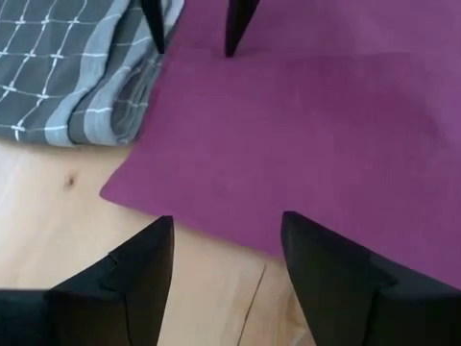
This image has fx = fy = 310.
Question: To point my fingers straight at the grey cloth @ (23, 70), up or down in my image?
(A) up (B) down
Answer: (A)

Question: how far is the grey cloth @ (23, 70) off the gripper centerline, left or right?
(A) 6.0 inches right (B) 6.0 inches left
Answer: (B)

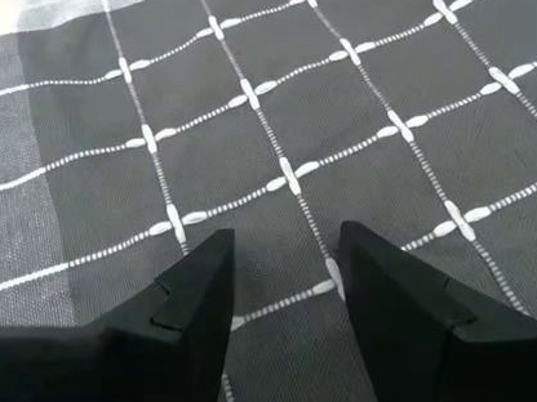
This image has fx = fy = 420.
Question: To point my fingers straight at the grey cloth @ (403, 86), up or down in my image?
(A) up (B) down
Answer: (A)

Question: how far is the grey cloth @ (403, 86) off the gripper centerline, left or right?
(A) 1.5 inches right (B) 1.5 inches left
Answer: (A)

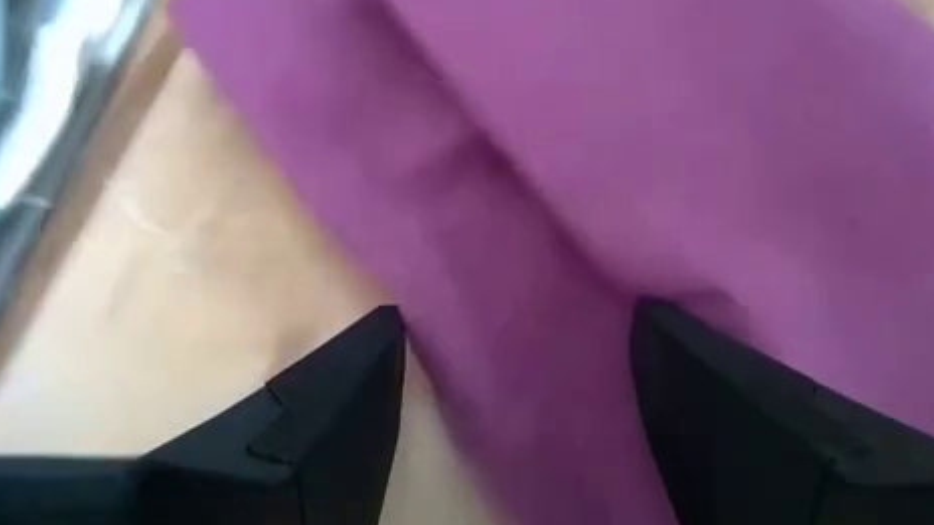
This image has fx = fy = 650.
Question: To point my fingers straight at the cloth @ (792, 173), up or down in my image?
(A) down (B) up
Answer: (B)

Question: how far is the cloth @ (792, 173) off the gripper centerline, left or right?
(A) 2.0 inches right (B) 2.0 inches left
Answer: (A)

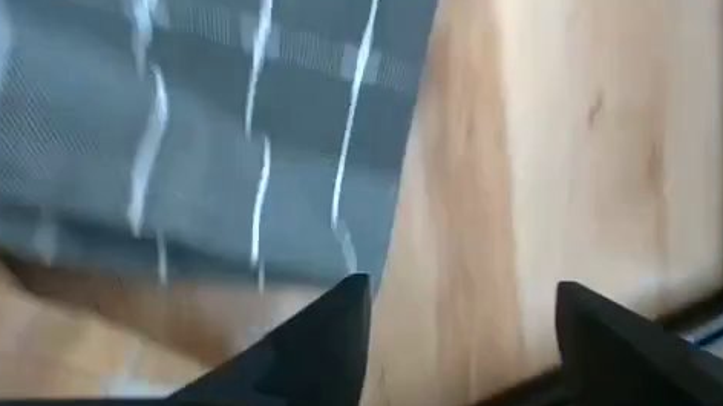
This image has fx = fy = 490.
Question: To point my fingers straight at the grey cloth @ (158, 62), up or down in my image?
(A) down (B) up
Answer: (B)

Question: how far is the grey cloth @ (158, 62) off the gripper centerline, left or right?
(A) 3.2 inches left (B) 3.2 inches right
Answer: (A)

